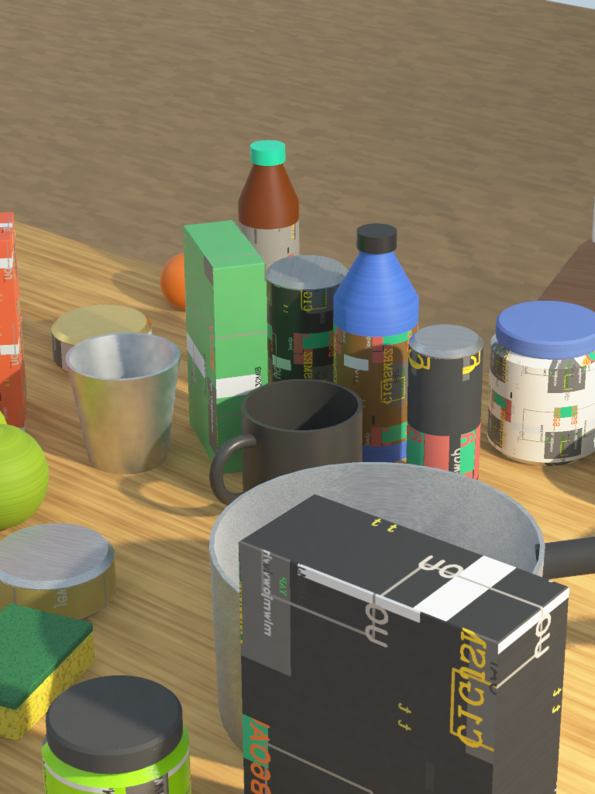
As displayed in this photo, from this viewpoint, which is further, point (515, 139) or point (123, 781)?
point (515, 139)

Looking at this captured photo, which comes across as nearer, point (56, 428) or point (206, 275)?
point (206, 275)

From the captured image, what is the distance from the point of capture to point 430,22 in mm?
6189

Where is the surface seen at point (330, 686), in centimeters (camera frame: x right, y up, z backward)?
(1.7, -14.5, -98.3)

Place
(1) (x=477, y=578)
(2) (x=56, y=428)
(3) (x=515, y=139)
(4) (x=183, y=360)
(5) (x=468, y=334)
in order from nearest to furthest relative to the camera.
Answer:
(1) (x=477, y=578), (5) (x=468, y=334), (2) (x=56, y=428), (4) (x=183, y=360), (3) (x=515, y=139)

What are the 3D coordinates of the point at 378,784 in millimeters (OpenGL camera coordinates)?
(41, -195, -987)

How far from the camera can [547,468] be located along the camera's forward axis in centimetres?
149.4

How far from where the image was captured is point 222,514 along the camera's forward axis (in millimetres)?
1198

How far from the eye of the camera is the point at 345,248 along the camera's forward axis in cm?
444.5

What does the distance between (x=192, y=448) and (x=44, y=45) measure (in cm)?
464.4

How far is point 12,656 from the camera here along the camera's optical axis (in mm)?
1213

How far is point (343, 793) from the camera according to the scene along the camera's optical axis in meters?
1.006

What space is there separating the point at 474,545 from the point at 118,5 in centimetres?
539.0

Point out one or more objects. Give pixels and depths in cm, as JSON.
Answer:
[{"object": "bottle", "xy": [376, 340], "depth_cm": 145.8}, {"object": "can", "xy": [57, 570], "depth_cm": 129.5}]

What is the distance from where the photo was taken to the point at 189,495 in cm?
145.9

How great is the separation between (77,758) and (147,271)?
2.990 feet

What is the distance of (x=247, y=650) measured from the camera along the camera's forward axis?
3.324 feet

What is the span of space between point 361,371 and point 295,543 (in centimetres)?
49.7
